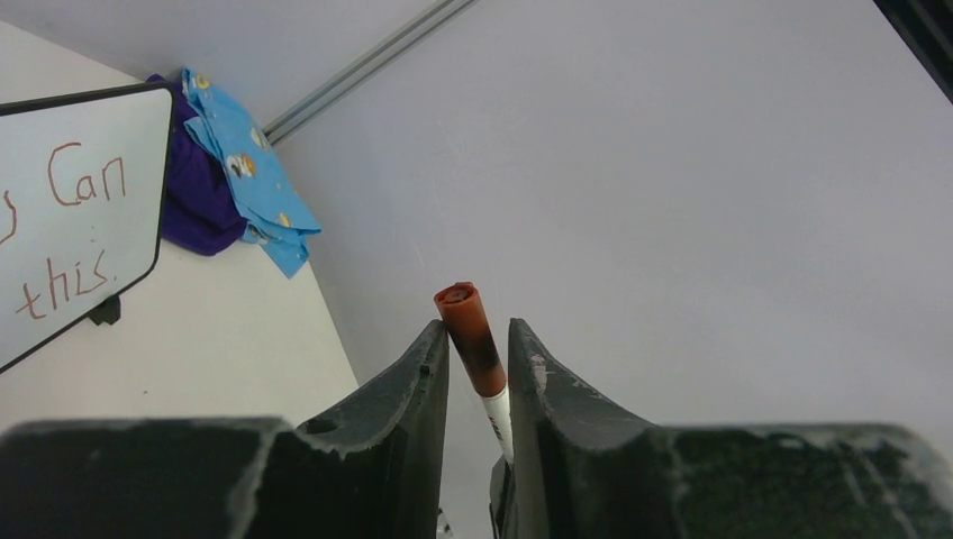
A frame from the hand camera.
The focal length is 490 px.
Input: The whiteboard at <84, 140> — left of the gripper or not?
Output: Yes
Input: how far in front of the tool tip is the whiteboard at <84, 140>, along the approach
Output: Close to 22.2 cm.
